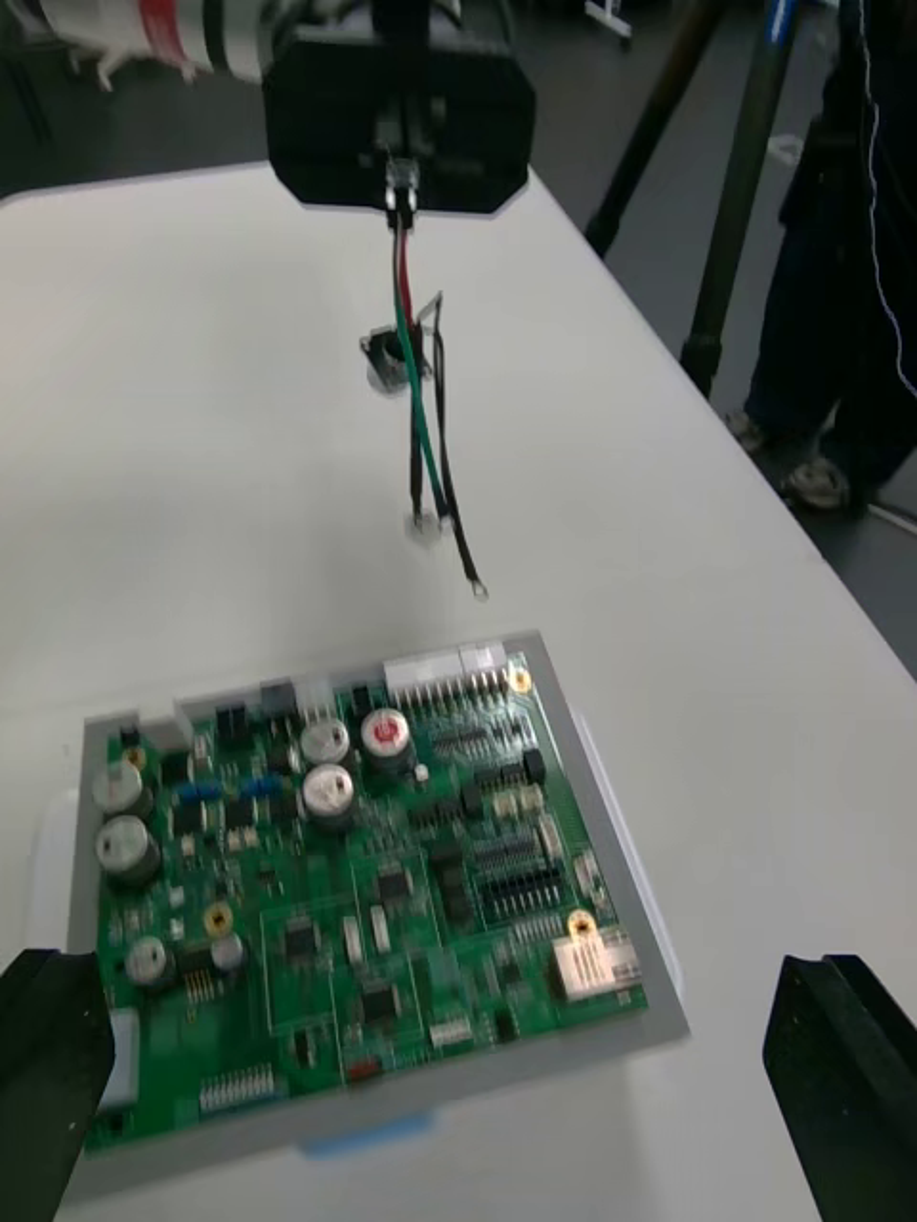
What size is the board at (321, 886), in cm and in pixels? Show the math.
Actual size: about 17.1 cm
Endpoints: (97, 940), (584, 823)
Size in pixels = sqrt((584 - 97)^2 + (940 - 823)^2) = 501 px
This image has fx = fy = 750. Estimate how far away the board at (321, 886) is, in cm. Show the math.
Distance from the camera = focal length * actual size / size in pixels = 750 * 17.1 / 501 = 25.6 cm
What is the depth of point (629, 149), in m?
1.11
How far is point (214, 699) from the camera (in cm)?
30.2
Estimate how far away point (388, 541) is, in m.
0.57
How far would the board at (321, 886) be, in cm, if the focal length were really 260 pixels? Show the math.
Distance from the camera = focal length * actual size / size in pixels = 260 * 17.1 / 501 = 8.9 cm
